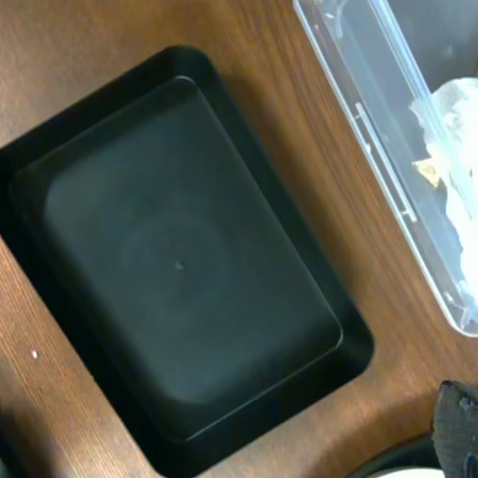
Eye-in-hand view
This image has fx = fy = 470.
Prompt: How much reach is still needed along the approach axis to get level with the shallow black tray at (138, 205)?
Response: 0.270 meters or so.

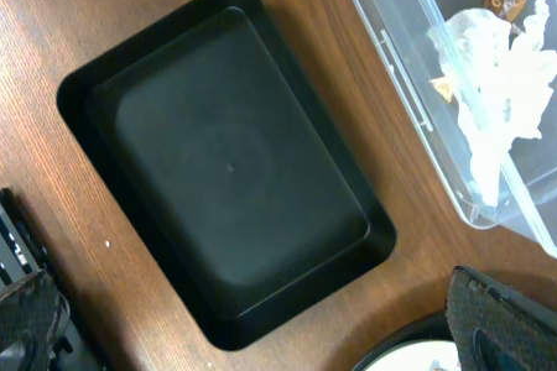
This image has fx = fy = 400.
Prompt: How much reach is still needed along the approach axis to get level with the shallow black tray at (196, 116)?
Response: 0.270 meters or so.

